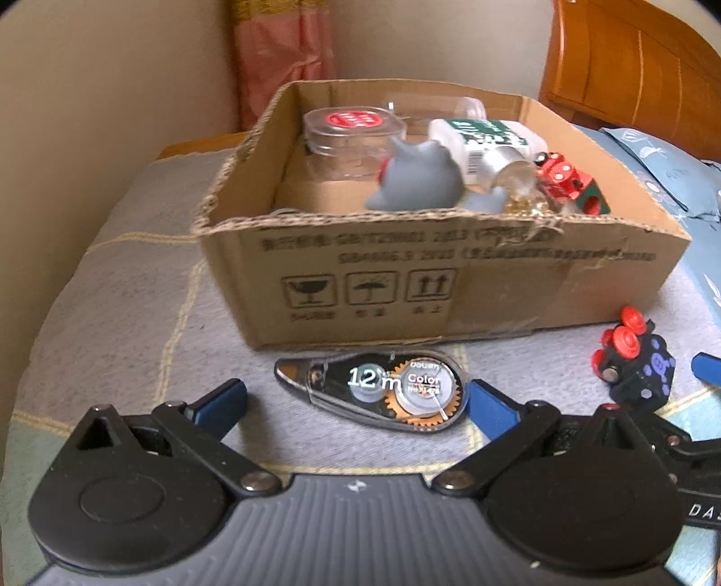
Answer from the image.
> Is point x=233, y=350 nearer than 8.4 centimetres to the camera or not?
No.
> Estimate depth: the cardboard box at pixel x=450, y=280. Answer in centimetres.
12.5 centimetres.
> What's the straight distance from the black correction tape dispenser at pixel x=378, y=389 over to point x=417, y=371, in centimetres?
1.8 centimetres.
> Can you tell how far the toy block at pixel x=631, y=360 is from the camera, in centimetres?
12.4 centimetres.
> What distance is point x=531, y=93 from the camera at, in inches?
32.4 inches.
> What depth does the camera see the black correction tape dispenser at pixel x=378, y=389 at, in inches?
5.3 inches.
